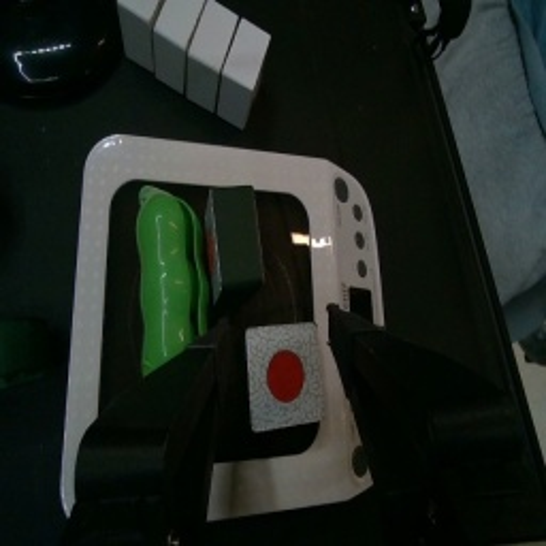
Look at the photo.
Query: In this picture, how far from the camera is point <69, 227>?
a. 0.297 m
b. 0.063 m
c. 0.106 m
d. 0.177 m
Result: d
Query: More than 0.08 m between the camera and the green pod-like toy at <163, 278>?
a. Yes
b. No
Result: a
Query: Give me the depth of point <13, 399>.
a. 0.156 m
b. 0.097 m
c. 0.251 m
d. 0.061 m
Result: a
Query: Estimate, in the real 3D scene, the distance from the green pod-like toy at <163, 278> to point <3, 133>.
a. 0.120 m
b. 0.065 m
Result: a
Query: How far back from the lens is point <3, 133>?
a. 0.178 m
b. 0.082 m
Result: a
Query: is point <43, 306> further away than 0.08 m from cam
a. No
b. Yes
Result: b
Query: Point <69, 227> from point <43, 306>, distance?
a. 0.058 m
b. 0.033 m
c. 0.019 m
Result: b
